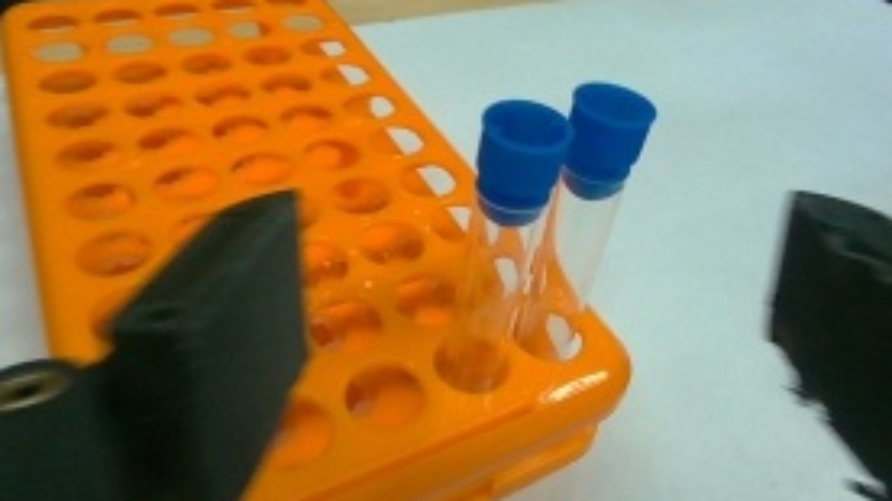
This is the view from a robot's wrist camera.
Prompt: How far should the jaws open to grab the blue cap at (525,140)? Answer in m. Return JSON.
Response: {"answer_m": 0.014}

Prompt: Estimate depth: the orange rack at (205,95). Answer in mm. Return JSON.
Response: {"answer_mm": 244}

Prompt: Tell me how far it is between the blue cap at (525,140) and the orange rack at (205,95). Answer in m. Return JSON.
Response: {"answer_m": 0.157}

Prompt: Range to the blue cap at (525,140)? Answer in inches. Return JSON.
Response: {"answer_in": 5.0}

